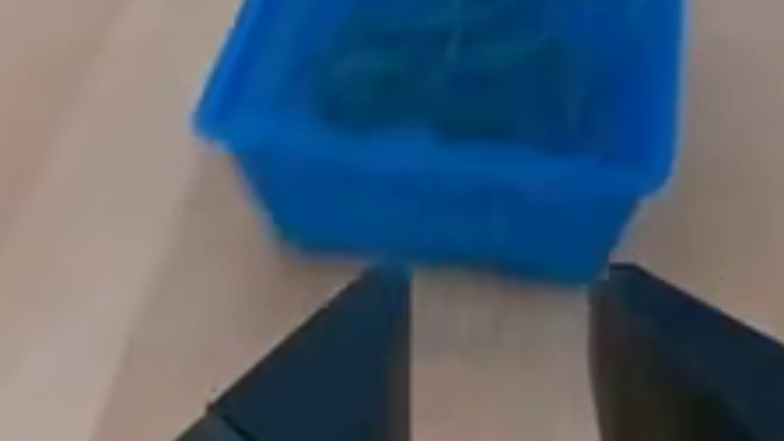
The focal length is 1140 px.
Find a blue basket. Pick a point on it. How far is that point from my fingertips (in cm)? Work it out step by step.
Where the fingertips would meet: at (498, 335), depth ~ 11.0 cm
Blue basket: at (456, 40), depth ~ 35.4 cm
Ahead = object depth - fingertip depth = 35.4 - 11.0 = 24.4 cm
Right of the fingertips ~ 0.9 cm
Down from the fingertips ~ -4.9 cm
Straight-line distance = sqrt(ahead**2 + right**2 + down**2) = sqrt(24.4**2 + 0.9**2 + (-4.9)**2) = 24.9 cm
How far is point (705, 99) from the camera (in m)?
0.35
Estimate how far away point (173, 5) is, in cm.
39.4
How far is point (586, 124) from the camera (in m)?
0.34
